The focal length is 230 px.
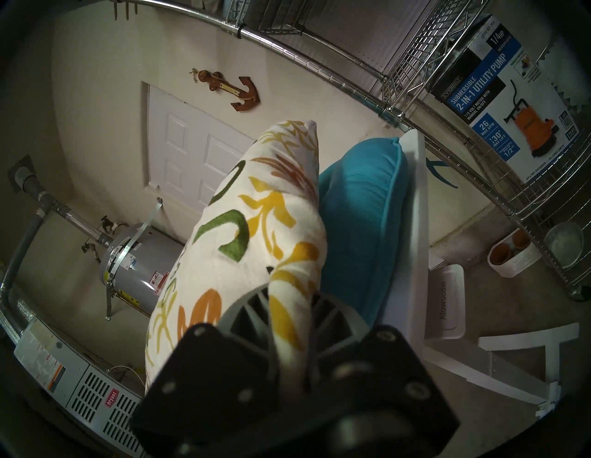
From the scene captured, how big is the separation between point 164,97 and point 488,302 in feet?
6.33

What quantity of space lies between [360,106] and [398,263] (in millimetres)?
846

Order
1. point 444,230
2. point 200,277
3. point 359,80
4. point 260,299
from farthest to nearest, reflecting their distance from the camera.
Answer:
point 444,230 > point 359,80 > point 200,277 > point 260,299

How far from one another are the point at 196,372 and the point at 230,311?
3.1 cm

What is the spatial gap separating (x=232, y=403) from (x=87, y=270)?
106.05 inches

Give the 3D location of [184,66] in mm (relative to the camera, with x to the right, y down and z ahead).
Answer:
(-515, -762, 937)

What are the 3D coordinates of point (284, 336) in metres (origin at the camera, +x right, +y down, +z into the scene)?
(-0.004, 0.040, 0.081)

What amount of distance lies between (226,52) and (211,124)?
38.0cm

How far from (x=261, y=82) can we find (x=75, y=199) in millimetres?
2609

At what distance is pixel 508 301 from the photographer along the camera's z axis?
803 millimetres

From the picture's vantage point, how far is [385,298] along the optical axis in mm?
207

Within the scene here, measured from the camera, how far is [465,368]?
297 millimetres

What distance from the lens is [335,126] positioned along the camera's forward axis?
3.111 feet

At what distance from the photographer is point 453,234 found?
1.05 meters

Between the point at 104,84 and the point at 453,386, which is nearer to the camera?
the point at 453,386

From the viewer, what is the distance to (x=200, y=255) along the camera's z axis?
14.1 centimetres

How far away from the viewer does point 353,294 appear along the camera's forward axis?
17.1 cm

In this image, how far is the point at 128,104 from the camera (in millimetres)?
1170

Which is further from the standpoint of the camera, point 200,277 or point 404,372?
point 200,277

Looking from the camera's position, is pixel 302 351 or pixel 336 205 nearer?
pixel 302 351

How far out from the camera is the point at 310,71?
401 millimetres

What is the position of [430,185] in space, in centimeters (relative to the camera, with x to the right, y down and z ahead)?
(60.6, -18.6, 95.1)

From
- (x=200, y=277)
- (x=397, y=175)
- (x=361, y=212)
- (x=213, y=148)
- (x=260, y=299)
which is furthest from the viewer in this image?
(x=213, y=148)
